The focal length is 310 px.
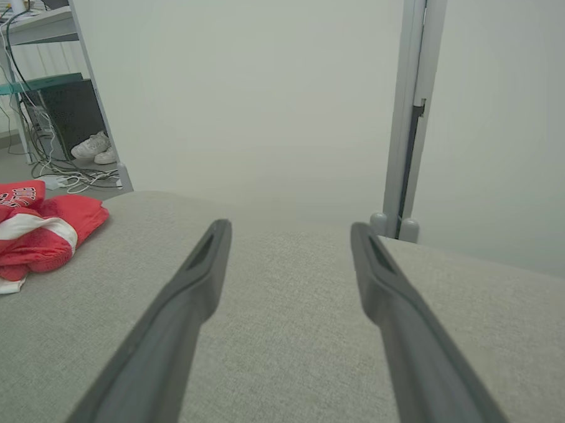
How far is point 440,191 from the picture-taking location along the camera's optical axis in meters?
0.630

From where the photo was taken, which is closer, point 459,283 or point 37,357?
point 37,357

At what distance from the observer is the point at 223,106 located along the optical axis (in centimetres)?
82.4

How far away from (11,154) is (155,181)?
1.978m

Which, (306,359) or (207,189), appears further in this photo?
(207,189)

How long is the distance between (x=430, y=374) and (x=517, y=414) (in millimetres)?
222

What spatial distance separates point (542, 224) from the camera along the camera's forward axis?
54.9cm

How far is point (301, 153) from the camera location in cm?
76.1

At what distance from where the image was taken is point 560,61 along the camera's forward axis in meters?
0.445

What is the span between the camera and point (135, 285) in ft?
1.140

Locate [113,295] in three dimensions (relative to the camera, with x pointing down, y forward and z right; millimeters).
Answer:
(92, 335, -185)

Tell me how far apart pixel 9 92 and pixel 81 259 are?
5.984ft

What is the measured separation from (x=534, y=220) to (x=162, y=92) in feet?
3.239

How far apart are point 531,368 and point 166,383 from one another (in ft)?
0.959

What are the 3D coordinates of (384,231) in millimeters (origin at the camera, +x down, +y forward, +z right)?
(49, 726, 245)

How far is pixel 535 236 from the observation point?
56.5 centimetres

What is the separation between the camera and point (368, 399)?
21.8 centimetres

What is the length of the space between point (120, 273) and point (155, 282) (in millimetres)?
55

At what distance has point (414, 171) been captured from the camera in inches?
25.22

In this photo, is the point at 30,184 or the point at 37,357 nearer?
the point at 37,357

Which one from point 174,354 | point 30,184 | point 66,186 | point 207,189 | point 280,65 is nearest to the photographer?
point 174,354

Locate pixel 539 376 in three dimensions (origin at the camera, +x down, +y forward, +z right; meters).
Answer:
(0.129, 0.221, 0.200)

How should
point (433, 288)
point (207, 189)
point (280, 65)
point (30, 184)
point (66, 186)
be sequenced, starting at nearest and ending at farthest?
point (433, 288), point (30, 184), point (280, 65), point (207, 189), point (66, 186)
